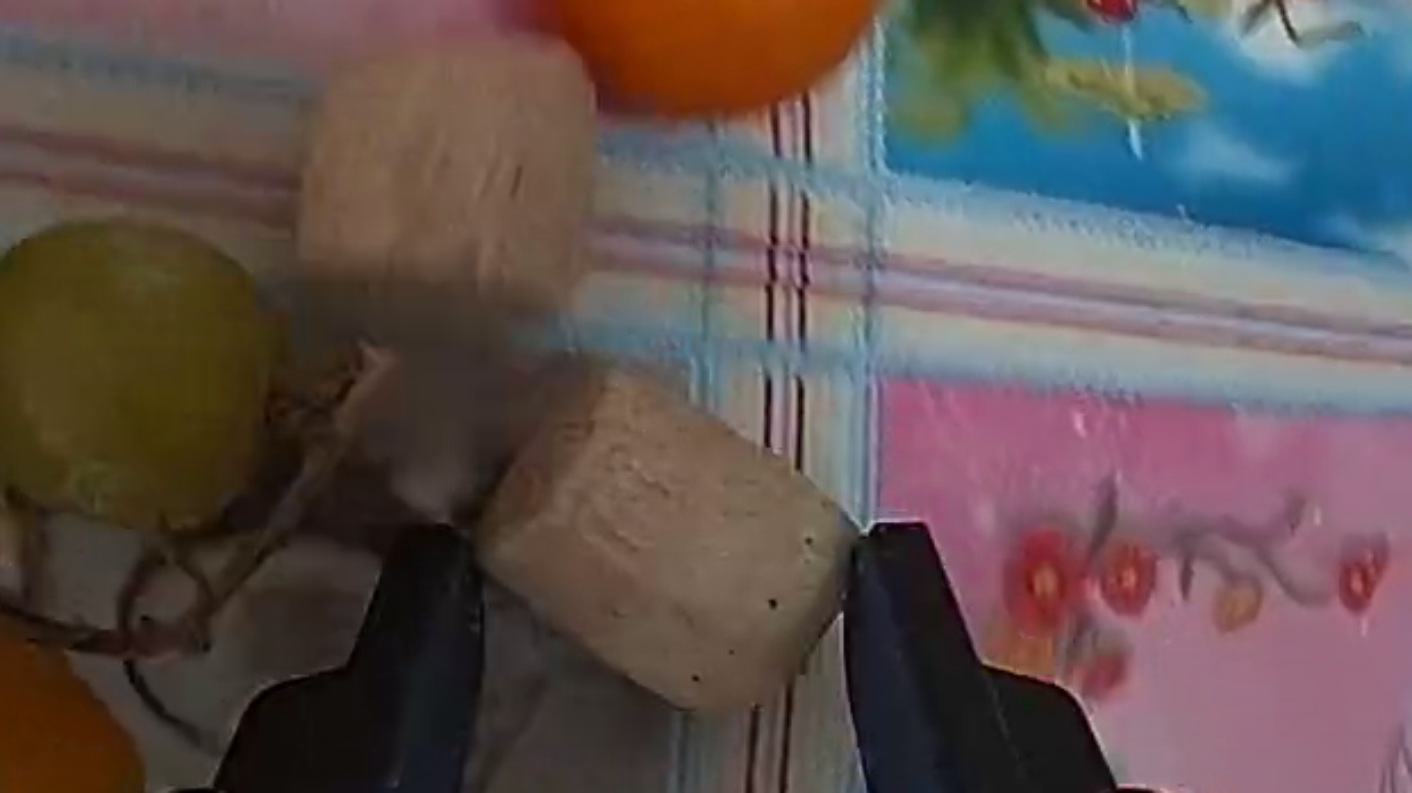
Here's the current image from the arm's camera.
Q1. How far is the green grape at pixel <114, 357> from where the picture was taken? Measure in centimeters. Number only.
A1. 10.5

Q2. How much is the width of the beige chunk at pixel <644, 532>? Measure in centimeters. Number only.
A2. 3.0

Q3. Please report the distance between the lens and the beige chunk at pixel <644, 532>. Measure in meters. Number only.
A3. 0.111

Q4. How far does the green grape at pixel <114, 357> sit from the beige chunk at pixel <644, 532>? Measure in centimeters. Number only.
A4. 4.5

